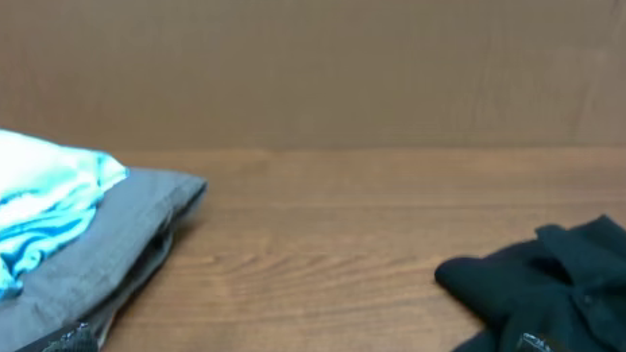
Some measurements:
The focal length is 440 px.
Based on the image, should the gripper go left or right to approach the grey garment at pixel x=92, y=275? left
Is it true that advancing the gripper 26 centimetres would make its fingertips undershoot the grey garment at pixel x=92, y=275? No.
